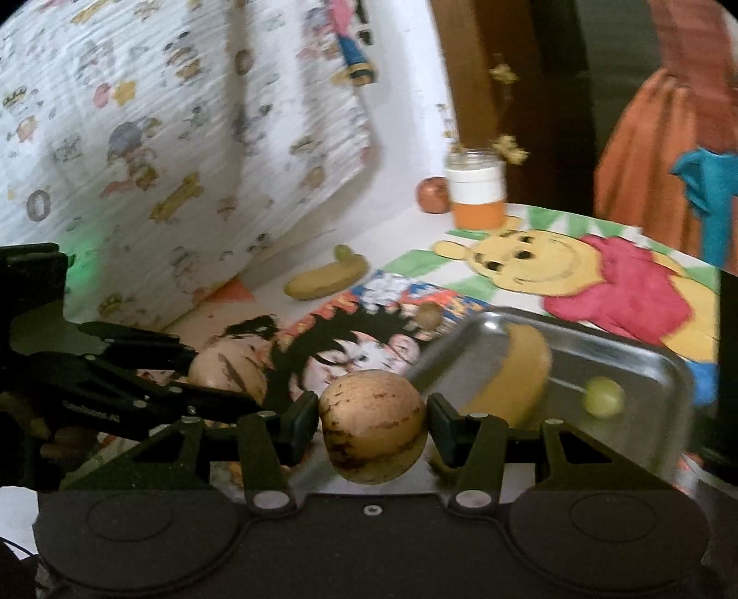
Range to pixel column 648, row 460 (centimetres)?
approx. 14 cm
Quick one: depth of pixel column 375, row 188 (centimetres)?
approx. 53 cm
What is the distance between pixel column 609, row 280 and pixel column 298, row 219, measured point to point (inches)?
approx. 15 in
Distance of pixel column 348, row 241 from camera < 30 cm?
no
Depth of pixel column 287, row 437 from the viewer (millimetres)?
approx. 98 mm
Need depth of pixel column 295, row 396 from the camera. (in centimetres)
approx. 28 cm
